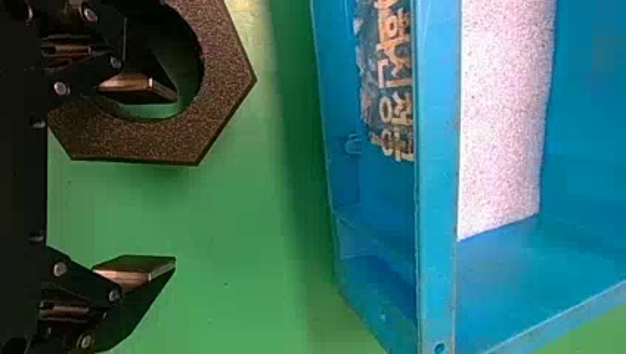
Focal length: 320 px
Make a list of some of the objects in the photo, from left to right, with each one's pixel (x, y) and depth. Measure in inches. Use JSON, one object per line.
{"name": "blue metal box", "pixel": [393, 149], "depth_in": 6.8}
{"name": "white foam block", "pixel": [507, 44], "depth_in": 9.8}

